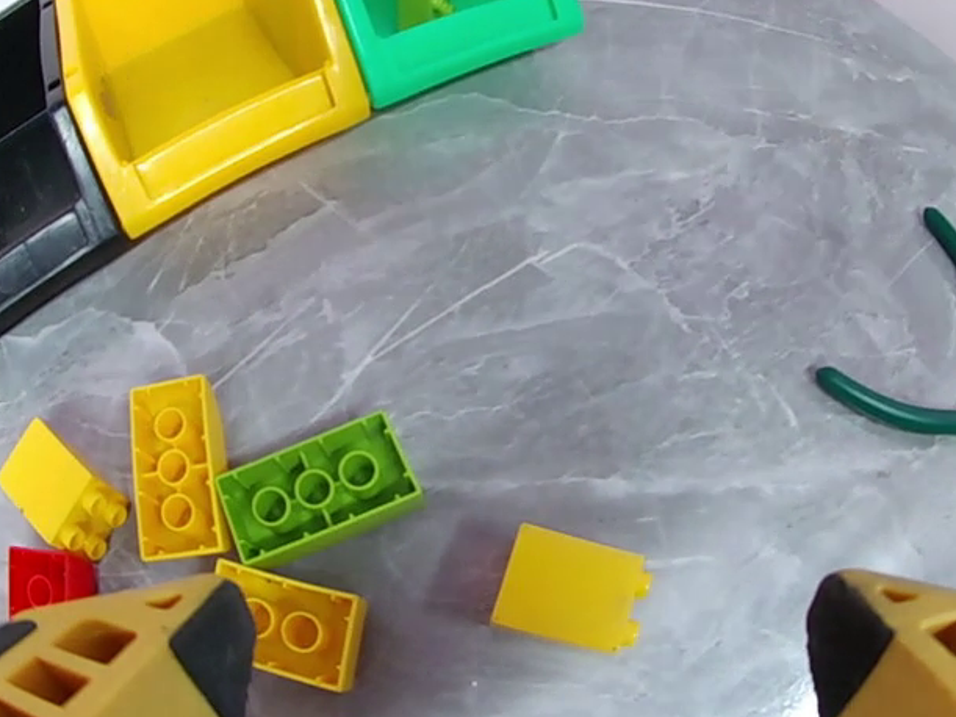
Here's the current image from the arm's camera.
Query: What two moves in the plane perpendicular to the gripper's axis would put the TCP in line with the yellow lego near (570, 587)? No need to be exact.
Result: The alignment correction needed for the yellow lego near (570, 587) in the gripper frame is 0.01 m to the right and 0.07 m down.
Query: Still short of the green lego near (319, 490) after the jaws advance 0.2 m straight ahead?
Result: Nope.
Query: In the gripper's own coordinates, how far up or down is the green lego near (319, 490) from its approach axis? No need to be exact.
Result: For the arm to point straight at the green lego near (319, 490), its up/down shift in the end effector's frame is 0.07 m down.
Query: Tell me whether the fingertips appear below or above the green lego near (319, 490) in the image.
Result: In the image, the fingertips are below the green lego near (319, 490).
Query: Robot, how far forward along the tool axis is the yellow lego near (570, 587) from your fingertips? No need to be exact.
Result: The approach-axis offset between the TCP and the yellow lego near (570, 587) is 0.06 m.
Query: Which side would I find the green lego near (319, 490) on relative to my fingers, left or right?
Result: The green lego near (319, 490) lies to the gripper's left.
